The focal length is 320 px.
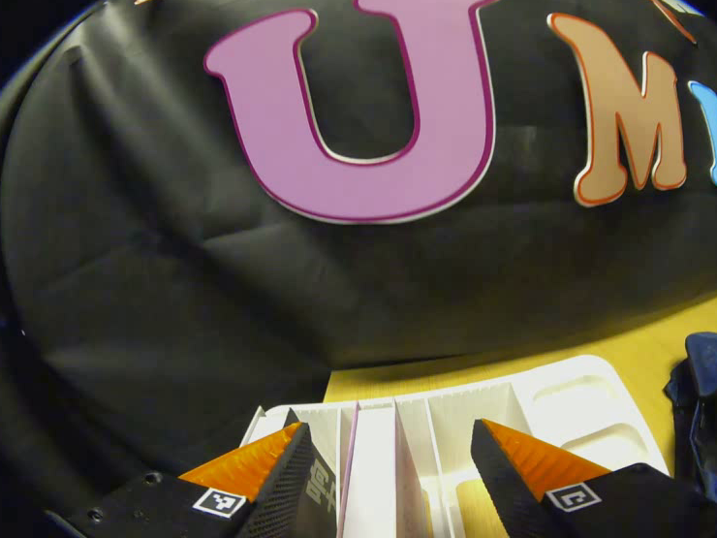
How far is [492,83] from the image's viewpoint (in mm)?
260

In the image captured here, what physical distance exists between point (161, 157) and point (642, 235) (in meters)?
0.700

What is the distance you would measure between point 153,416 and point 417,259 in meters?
0.474

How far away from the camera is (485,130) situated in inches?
9.16

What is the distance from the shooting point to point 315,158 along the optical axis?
31.6 centimetres

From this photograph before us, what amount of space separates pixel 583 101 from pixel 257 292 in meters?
0.514

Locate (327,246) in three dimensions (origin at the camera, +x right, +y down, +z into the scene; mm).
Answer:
(-39, -31, 377)

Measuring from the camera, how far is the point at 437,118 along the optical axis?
0.243 m

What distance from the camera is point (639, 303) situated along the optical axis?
40.2 centimetres

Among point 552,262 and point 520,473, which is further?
point 552,262

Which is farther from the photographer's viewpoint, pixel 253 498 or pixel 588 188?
pixel 588 188

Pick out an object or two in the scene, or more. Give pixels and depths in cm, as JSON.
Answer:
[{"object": "bookshelf", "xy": [564, 398], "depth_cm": 20.7}, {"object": "books", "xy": [374, 504], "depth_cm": 12.6}]

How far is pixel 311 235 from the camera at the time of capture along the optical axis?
1.220ft

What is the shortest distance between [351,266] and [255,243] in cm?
12.7

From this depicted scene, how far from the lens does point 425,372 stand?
1.677 feet

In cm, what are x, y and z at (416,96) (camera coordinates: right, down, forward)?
(4.7, -17.7, 23.7)

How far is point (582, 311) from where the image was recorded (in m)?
0.417

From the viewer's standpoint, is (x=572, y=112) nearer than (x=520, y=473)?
No
